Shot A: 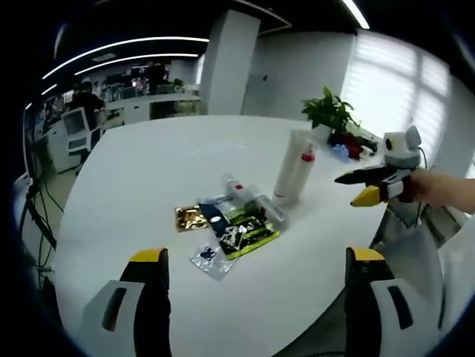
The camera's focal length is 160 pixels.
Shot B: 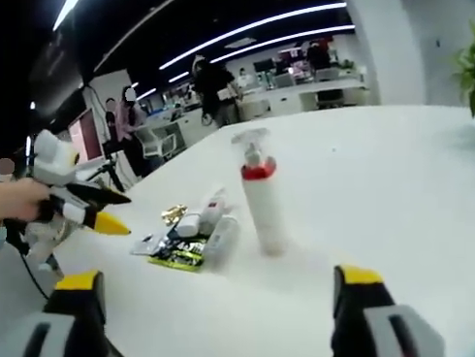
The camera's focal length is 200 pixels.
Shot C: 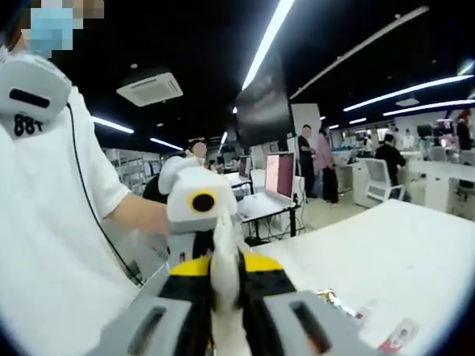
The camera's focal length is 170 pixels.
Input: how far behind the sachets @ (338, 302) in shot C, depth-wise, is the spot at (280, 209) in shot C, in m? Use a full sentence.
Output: The depth offset of the spot at (280, 209) in shot C relative to the sachets @ (338, 302) in shot C is 0.45 m.
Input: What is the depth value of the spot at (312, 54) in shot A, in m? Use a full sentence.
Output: The camera is separated from the spot at (312, 54) in shot A by 1.90 m.
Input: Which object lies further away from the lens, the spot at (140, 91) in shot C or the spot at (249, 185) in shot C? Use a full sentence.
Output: Of the spot at (140, 91) in shot C and the spot at (249, 185) in shot C, the camera is farther from the spot at (140, 91) in shot C.
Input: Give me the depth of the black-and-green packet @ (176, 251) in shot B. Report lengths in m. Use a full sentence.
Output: Seen from the camera, the black-and-green packet @ (176, 251) in shot B lies at a depth of 0.32 m.
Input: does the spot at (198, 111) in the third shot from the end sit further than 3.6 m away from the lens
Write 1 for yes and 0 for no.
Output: 0
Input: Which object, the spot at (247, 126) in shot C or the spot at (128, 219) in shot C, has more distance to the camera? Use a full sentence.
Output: Of the spot at (247, 126) in shot C and the spot at (128, 219) in shot C, the one with the larger depth is the spot at (247, 126) in shot C.
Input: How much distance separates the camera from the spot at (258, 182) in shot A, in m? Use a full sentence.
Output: The camera is separated from the spot at (258, 182) in shot A by 0.44 m.
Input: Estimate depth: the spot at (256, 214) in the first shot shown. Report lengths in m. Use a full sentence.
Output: Looking through the camera, the spot at (256, 214) in the first shot shown is about 0.33 m away.
